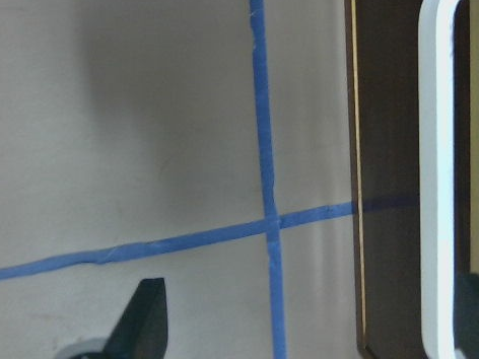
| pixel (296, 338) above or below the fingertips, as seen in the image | below |
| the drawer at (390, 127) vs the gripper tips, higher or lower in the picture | higher |
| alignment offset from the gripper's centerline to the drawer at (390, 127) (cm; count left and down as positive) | -6.0, -3.7 |
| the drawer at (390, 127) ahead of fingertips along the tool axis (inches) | 5.3 |
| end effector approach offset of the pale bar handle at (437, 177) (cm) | 2.8 |
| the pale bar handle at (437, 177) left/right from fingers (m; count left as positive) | -0.053 |
